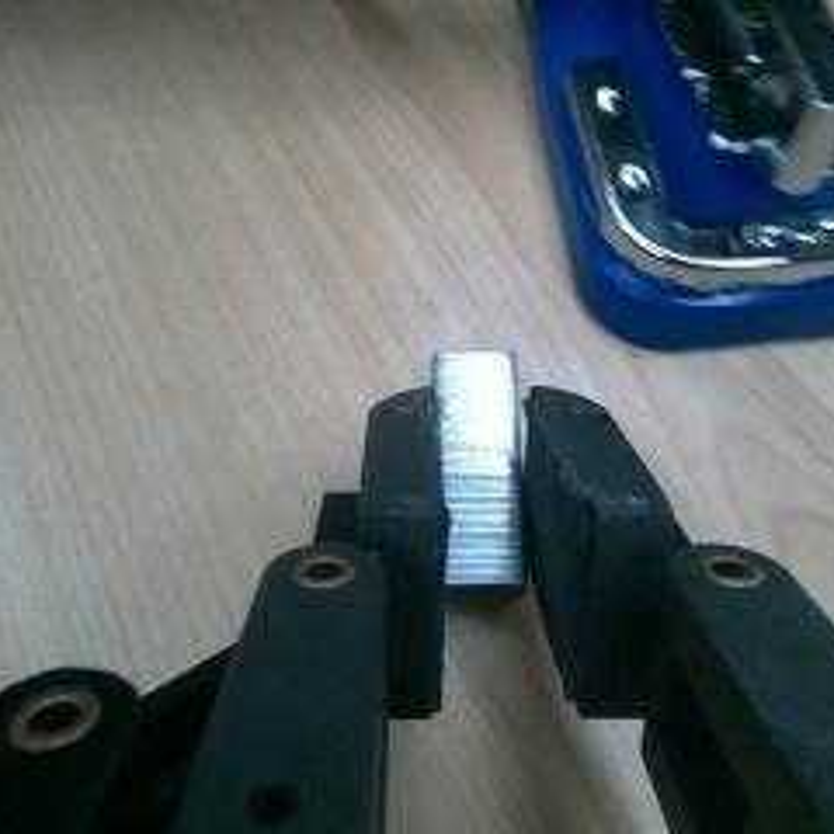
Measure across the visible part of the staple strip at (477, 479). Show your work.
True span ≈ 3.1 cm
Opposite edges: (475, 351), (480, 584)
Span in pixels = sqrt((480 - 475)^2 + (584 - 351)^2) = 233 px
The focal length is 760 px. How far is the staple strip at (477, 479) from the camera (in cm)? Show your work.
Depth = focal length * true span / span in pixels = 760 * 3.1 / 233 = 10.1 cm
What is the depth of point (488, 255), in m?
0.135
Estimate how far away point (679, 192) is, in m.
0.120
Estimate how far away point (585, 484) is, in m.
0.077
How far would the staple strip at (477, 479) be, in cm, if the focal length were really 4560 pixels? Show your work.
Depth = focal length * true span / span in pixels = 4560 * 3.1 / 233 = 60.7 cm
